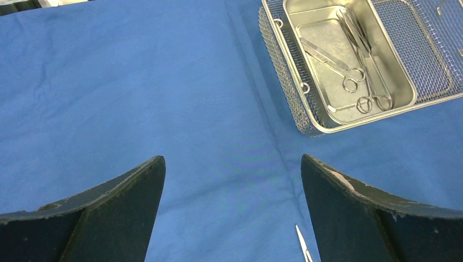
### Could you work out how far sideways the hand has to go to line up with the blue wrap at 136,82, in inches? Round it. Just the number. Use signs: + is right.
-6

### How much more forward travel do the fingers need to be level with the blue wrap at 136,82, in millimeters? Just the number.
221

